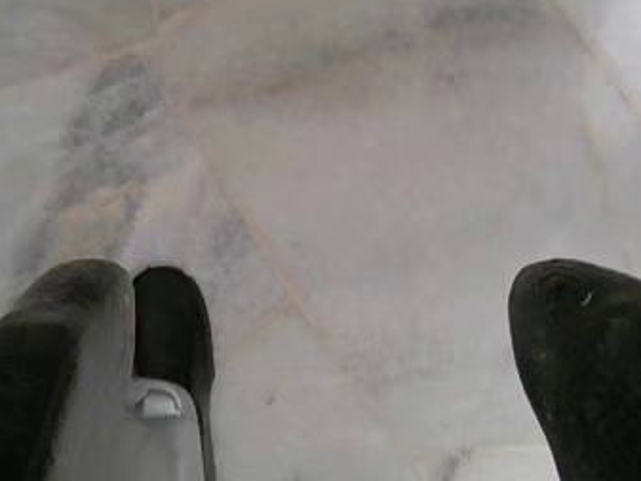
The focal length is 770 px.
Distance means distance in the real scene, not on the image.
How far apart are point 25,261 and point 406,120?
34.0 cm

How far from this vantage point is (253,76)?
0.640 metres

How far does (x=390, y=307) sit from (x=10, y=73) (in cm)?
37.7

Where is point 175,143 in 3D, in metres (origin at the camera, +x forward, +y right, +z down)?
(0.633, -0.122, -0.082)

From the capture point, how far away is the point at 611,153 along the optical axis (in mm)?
672

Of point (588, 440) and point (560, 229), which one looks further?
point (560, 229)

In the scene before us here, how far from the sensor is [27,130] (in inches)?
24.59

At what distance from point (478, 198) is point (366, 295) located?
0.401 ft

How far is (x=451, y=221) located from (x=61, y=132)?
13.16 inches

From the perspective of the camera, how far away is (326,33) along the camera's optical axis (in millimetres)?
645

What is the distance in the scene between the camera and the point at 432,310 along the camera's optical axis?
0.656 metres

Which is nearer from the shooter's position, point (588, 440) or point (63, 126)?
point (588, 440)

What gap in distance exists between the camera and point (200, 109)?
2.084 ft

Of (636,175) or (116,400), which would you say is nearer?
(116,400)

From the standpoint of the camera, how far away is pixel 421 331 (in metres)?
0.655

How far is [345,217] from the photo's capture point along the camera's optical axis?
64.8cm

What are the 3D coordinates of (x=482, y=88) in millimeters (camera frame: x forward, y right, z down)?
(659, 131, -126)

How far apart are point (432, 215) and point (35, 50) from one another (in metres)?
0.362

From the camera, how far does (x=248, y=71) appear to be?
639 mm

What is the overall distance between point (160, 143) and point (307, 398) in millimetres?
245

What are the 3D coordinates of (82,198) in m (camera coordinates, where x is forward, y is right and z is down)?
(0.628, -0.201, -0.036)
